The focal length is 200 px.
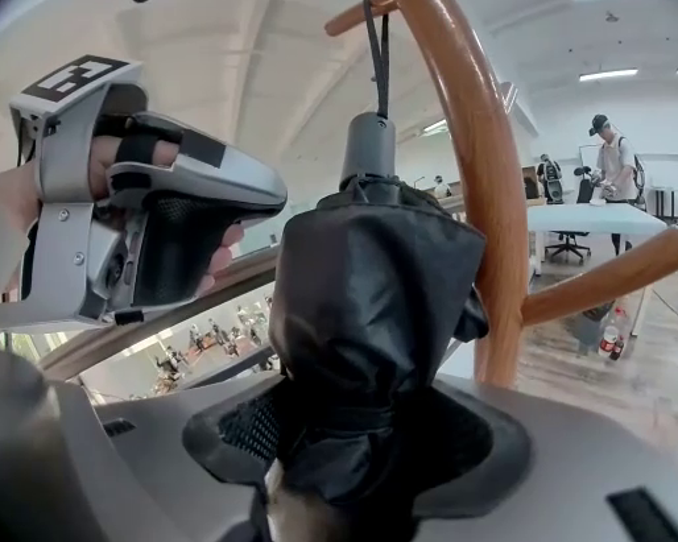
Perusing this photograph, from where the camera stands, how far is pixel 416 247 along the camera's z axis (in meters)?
0.073

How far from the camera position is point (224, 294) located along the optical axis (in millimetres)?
439

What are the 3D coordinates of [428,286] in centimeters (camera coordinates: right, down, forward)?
(3.5, 0.6, 7.3)

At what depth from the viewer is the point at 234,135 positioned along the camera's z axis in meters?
3.968

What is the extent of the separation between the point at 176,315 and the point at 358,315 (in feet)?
1.644

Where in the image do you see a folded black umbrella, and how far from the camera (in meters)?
(368,310), 0.072 meters

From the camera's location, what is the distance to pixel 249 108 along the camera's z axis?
10.812 ft

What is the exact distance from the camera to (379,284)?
7.5 cm

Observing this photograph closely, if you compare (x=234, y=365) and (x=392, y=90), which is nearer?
(x=234, y=365)

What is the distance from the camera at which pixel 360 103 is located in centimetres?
391.3

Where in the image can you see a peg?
[355, 15]

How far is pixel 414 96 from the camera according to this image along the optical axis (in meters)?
3.701

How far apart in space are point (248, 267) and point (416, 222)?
458mm

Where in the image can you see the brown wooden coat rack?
(480, 173)

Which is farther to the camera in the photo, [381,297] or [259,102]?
[259,102]

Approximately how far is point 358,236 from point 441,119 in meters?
6.764

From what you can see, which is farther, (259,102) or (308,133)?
(308,133)

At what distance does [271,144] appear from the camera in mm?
4878

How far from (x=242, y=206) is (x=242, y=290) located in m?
0.393

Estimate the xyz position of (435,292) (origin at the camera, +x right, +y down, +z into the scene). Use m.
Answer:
(0.038, 0.008, 0.074)
